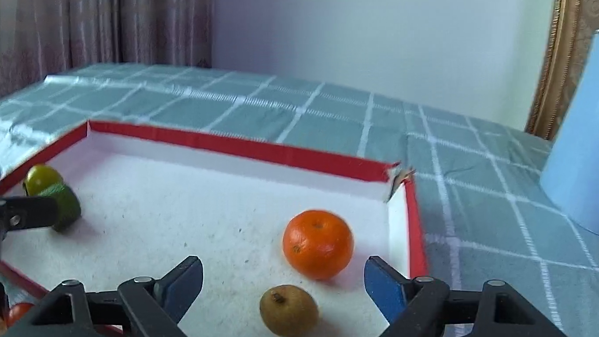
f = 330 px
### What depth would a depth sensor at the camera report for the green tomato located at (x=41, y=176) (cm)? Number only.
21.8

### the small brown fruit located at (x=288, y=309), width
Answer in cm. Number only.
2.8

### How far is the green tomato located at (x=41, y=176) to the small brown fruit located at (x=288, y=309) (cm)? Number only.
22.1

